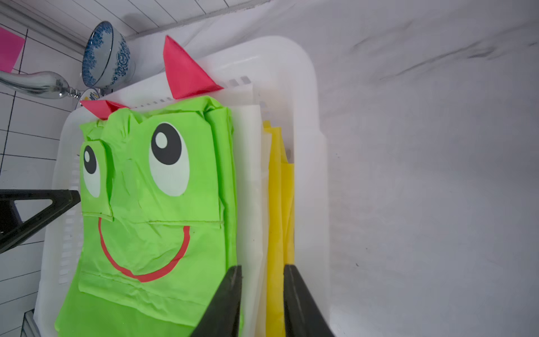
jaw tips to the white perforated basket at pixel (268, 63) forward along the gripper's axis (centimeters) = 8.3
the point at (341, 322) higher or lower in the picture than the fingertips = lower
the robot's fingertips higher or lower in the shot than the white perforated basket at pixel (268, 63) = lower
